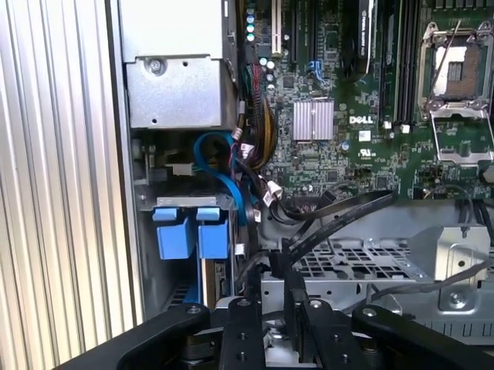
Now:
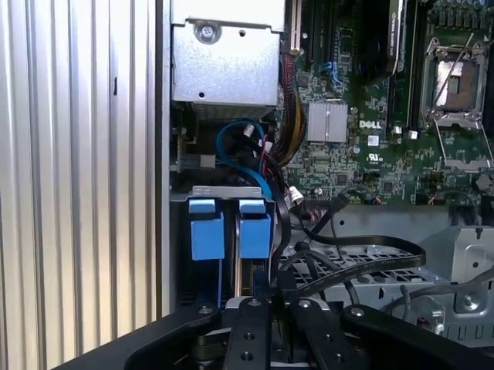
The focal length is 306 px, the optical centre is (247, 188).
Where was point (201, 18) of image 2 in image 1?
[147, 55]
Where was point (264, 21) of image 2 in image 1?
[203, 51]
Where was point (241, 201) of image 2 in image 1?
[199, 209]
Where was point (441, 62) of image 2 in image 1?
[440, 49]
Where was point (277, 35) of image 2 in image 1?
[217, 62]
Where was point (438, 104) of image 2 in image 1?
[436, 94]
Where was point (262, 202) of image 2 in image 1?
[217, 210]
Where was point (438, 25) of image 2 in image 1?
[436, 9]
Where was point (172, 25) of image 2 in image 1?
[124, 63]
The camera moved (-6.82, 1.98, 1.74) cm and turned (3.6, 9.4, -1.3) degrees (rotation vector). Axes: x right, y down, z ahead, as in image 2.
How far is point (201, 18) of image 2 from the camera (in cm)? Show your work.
In image 1: (147, 55)
Lens distortion: small
Without the rotation = (147, 55) rotated by (-3.6, -9.4, 1.3) degrees = (94, 66)
Parallax in x = 94 − 201 = -107 px
Pixels from centre = 94 − 247 = -153 px
Depth = (focal length × move right − pixels from centre × move ahead) / parallax = (306 × (-6.82) − (-153) × 1.74) / (-107) = (-2086.92 − (-266.22)) / (-107) = -1820.7 / (-107) = 17.0 cm
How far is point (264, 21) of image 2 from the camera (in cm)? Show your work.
In image 1: (203, 51)
Lens distortion: small
Without the rotation = (203, 51) rotated by (-3.6, -9.4, 1.3) degrees = (155, 67)
Parallax in x = 155 − 264 = -109 px
Pixels from centre = 155 − 247 = -92 px
Depth = (focal length × move right − pixels from centre × move ahead) / parallax = (306 × (-6.82) − (-92) × 1.74) / (-109) = (-2086.92 − (-160.08)) / (-109) = -1926.84 / (-109) = 17.7 cm
